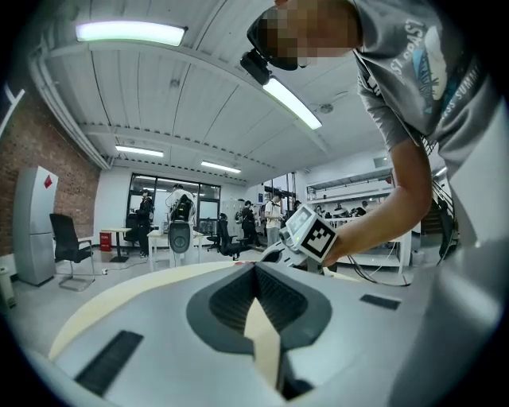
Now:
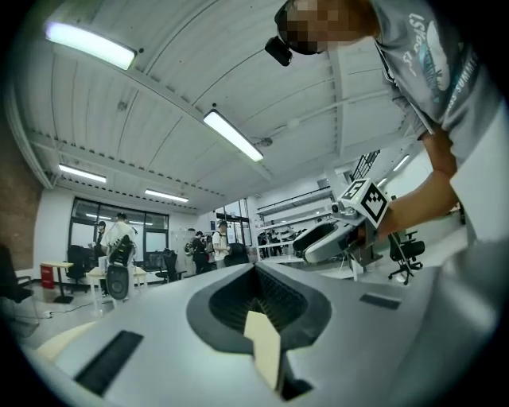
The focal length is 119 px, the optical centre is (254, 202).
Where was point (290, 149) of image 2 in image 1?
[350, 118]
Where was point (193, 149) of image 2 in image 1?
[248, 118]
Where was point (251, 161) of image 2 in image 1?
[308, 130]
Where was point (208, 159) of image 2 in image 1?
[263, 128]
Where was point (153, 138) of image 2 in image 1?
[208, 110]
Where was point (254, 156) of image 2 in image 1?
[313, 123]
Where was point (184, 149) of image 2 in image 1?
[238, 119]
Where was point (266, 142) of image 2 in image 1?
[326, 109]
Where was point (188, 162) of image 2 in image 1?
[242, 133]
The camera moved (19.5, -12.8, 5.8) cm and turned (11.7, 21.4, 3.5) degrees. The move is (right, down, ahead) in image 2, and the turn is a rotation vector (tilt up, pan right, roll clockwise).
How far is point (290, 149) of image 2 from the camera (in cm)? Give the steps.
In image 1: (350, 118)
Lens distortion: too large to triangulate
Estimated depth ≈ 257.3 cm
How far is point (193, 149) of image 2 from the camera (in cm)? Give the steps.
In image 1: (248, 118)
Lens distortion: too large to triangulate
Estimated depth ≈ 211.6 cm
